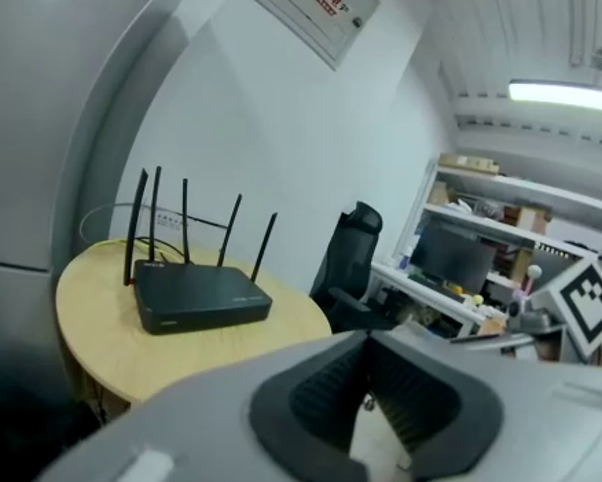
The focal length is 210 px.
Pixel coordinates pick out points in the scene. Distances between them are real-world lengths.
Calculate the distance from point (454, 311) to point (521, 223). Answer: 1153 mm.
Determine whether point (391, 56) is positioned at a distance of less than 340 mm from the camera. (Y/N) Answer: N.
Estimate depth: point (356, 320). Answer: 992 mm.
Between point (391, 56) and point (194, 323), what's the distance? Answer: 1358 mm.
